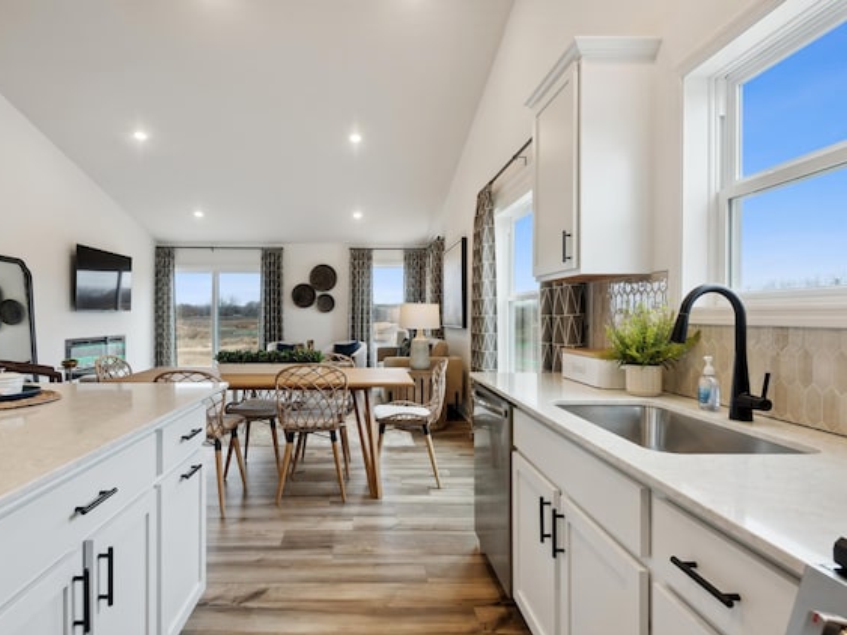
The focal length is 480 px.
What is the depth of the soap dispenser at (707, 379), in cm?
149.0
